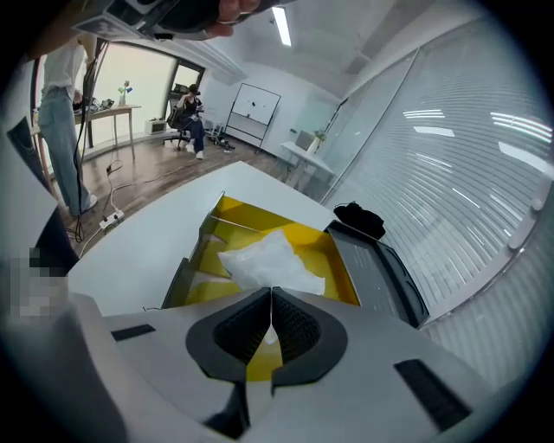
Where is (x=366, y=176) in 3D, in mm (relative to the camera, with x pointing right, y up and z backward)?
(555, 279, -689)

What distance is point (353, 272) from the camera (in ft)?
0.573

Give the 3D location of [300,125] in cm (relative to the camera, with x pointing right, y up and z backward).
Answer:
(66.5, 264.3, -307.8)

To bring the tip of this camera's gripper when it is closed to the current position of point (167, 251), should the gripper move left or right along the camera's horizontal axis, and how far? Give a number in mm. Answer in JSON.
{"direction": "left", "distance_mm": 138}

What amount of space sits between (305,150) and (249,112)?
2.550 meters

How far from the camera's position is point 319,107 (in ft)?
8.958

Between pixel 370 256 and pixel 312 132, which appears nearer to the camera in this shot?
pixel 370 256

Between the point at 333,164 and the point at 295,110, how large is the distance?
279.9 cm

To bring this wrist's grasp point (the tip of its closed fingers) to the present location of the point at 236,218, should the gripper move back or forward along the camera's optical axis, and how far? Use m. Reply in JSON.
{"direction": "forward", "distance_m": 0.107}

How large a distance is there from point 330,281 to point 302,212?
20.5 cm

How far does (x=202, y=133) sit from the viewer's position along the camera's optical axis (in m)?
1.768

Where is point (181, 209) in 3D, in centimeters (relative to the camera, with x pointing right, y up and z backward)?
(-16.4, 2.0, -19.6)

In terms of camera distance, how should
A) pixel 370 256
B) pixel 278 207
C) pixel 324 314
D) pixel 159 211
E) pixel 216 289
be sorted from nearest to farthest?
pixel 324 314 < pixel 216 289 < pixel 159 211 < pixel 370 256 < pixel 278 207

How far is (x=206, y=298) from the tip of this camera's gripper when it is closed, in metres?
0.086

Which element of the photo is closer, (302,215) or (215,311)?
(215,311)

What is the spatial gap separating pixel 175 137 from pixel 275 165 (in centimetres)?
235.3

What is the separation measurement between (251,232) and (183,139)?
3.005 m

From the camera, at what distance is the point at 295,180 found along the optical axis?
1.413m

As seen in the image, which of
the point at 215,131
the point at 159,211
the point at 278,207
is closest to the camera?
the point at 159,211

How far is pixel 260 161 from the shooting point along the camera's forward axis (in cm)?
306.4

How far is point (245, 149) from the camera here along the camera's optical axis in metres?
3.266

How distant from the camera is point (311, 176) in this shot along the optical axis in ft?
6.727

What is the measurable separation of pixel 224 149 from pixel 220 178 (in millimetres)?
3034

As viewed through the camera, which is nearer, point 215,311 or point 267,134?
point 215,311

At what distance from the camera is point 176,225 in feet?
0.569

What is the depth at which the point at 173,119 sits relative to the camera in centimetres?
167.0

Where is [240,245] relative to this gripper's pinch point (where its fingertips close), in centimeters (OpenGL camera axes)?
(-5.0, 1.5, -9.3)
